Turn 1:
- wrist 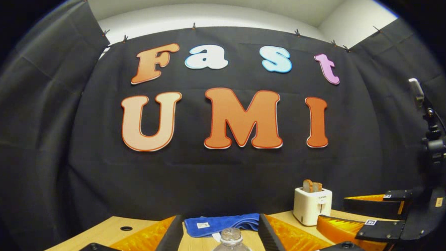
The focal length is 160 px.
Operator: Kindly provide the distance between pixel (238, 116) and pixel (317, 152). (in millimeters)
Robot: About 435 mm
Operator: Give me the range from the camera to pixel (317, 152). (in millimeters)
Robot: About 680 mm
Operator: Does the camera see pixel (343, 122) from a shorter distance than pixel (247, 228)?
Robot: No
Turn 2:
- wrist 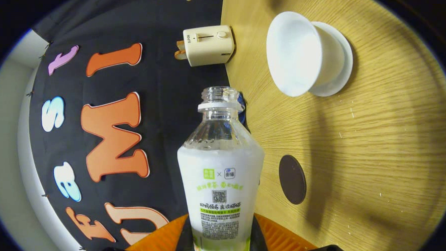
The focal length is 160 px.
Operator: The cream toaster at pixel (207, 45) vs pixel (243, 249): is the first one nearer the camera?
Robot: No
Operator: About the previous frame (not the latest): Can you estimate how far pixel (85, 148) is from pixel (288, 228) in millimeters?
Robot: About 859 mm
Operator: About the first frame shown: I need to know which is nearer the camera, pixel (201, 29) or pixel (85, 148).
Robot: Pixel (85, 148)
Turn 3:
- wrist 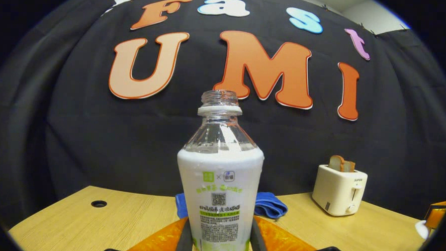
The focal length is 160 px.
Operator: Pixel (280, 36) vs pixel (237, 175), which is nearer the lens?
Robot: Pixel (237, 175)
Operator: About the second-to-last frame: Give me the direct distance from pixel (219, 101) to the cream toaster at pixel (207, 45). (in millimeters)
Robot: About 423 mm
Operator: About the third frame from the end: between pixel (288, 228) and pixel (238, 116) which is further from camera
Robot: Pixel (238, 116)
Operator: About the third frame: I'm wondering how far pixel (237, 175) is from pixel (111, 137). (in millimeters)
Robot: About 504 mm
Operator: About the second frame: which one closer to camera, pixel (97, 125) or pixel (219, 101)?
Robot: Pixel (219, 101)
